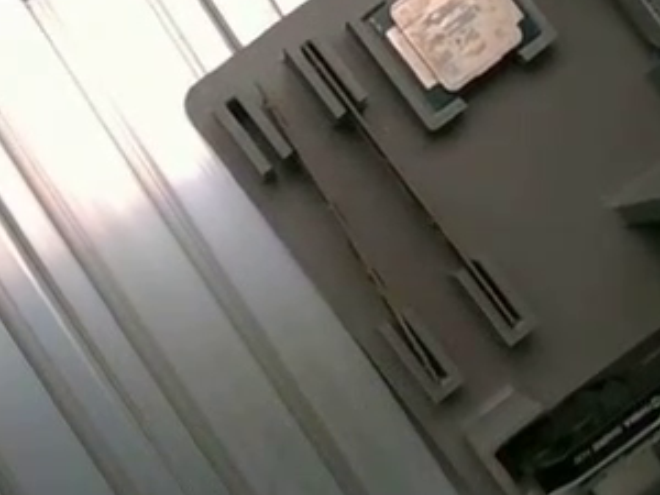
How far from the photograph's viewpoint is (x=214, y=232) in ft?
1.184

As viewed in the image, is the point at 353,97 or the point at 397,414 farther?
the point at 397,414

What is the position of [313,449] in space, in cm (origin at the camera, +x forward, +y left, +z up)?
(35.9, 0.7, -8.4)

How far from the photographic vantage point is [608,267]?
35.6cm

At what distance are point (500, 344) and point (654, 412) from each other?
0.081 meters

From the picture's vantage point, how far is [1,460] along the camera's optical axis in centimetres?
35.7

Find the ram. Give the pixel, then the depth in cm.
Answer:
[375, 232], 35.4 cm

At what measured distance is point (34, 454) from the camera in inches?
14.05

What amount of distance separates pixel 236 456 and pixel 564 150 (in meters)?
0.185

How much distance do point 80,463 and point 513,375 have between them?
0.598 feet

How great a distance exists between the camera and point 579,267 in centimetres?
35.5

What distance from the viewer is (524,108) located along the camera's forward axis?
0.356 metres

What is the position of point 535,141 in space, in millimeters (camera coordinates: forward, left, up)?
(356, -84, 43)

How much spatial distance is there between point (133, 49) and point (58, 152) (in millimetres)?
53

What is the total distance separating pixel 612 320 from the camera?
1.165ft

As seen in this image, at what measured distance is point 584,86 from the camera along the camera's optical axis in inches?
14.06

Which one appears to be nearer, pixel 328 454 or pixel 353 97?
pixel 353 97

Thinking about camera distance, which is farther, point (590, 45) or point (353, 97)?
point (590, 45)
